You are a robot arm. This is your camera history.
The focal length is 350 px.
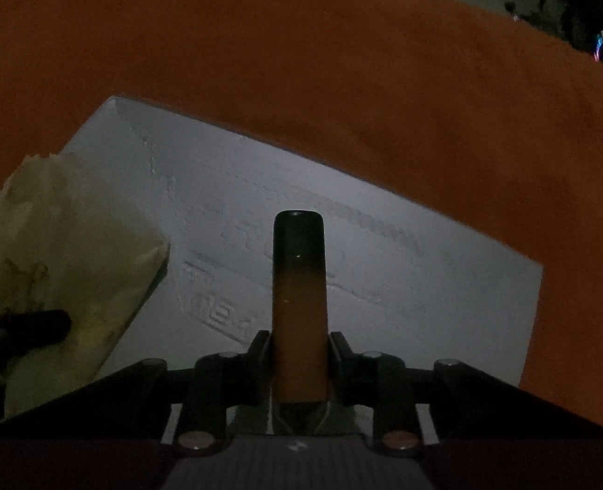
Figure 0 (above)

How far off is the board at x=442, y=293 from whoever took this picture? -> roughly 195 mm
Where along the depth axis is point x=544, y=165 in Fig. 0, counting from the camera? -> roughly 277 mm
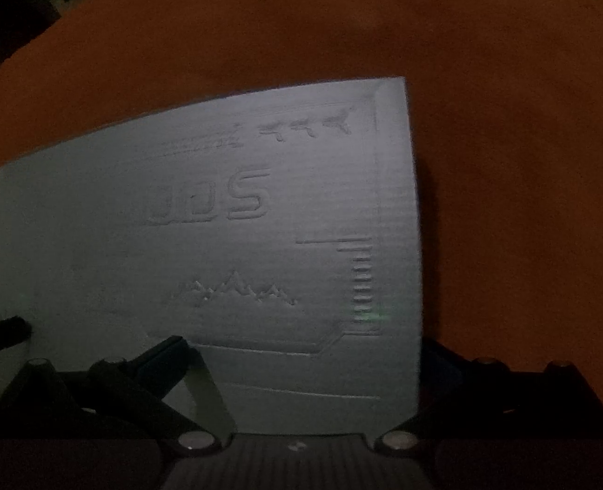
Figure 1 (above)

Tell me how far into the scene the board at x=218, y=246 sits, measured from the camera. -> roughly 130 mm
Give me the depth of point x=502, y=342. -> roughly 183 mm
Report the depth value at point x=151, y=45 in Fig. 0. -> roughly 365 mm
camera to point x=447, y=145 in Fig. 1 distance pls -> roughly 218 mm
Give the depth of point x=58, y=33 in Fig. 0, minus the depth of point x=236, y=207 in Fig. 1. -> 290 mm
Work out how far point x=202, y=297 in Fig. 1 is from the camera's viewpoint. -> roughly 129 mm
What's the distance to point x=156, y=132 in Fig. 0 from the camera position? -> roughly 251 mm
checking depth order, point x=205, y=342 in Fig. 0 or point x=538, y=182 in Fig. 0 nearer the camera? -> point x=205, y=342 in Fig. 0
